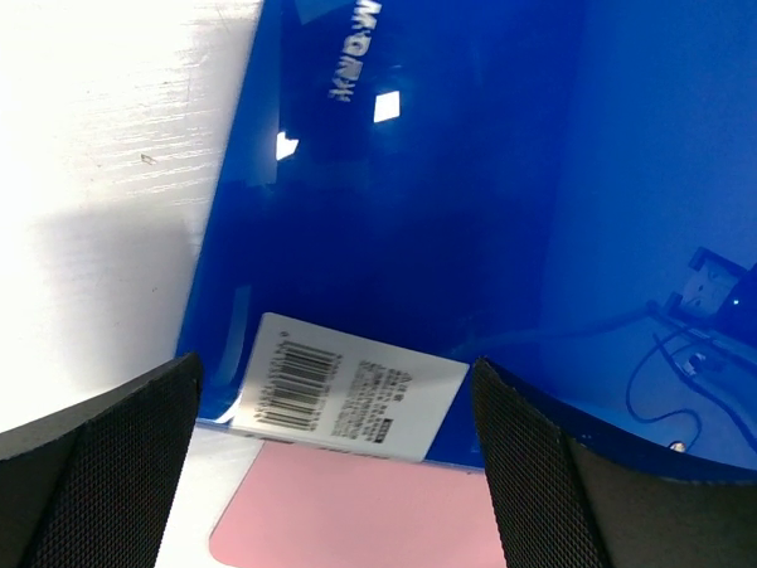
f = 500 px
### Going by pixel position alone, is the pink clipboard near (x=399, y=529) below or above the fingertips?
Below

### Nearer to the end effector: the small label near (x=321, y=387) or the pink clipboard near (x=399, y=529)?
The small label

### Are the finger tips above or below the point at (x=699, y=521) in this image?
Above

